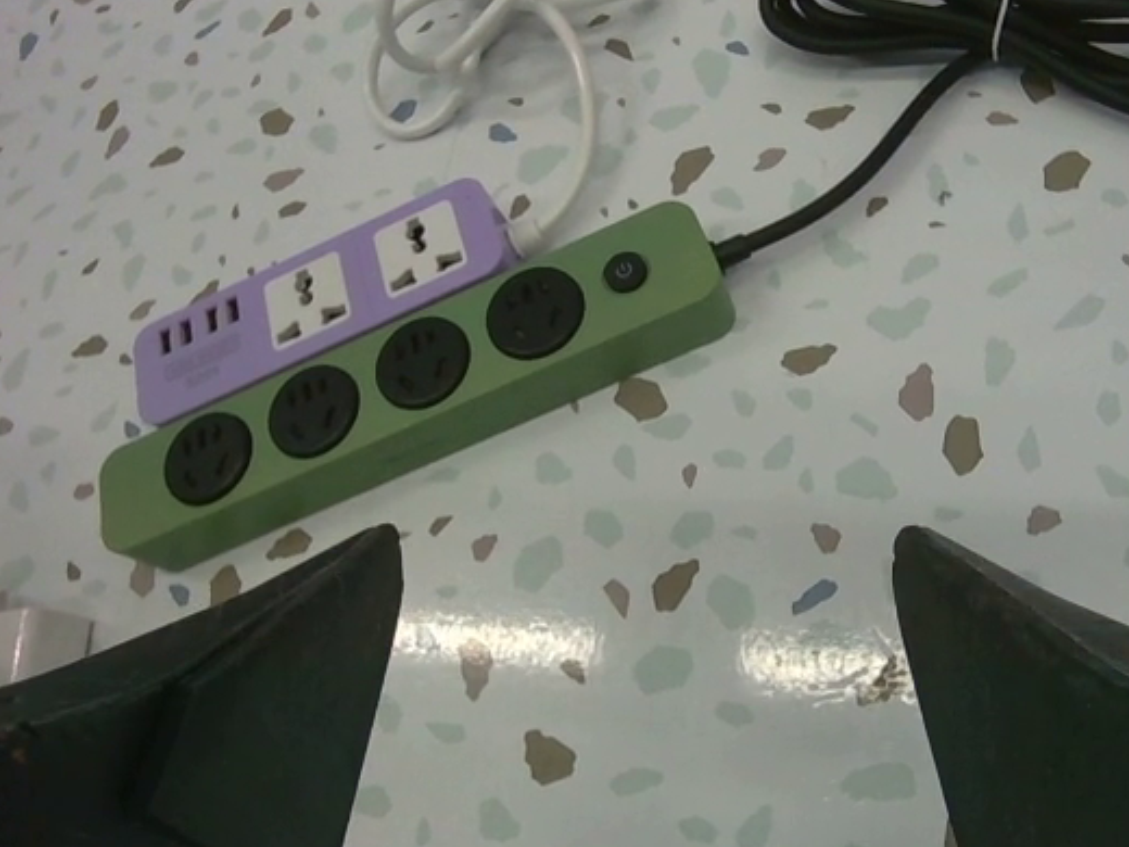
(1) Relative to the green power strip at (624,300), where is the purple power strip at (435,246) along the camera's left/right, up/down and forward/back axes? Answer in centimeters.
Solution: 7.3 cm to the left, 2.5 cm up, 2.7 cm forward.
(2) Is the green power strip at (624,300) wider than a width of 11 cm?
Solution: No.
